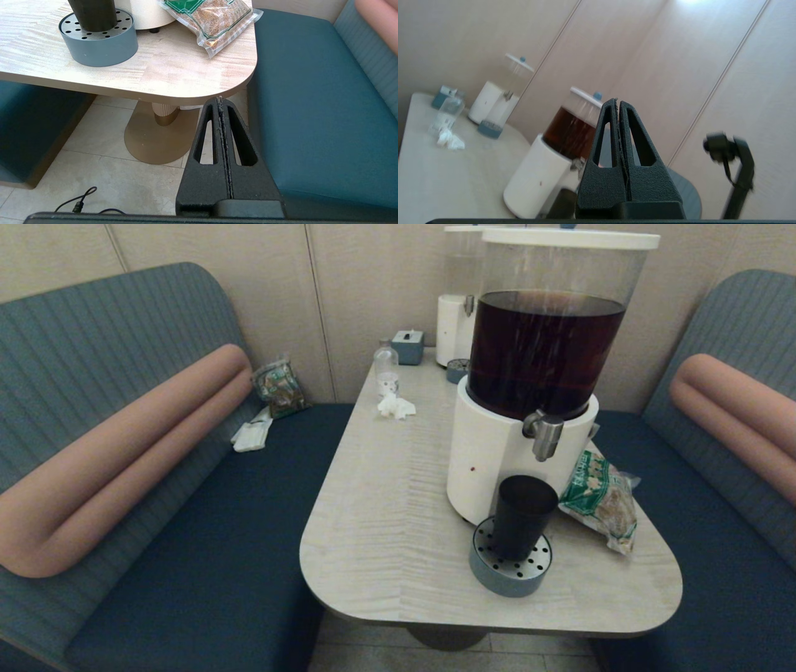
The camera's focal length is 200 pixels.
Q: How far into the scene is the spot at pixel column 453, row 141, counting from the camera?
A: Approx. 79.1 cm.
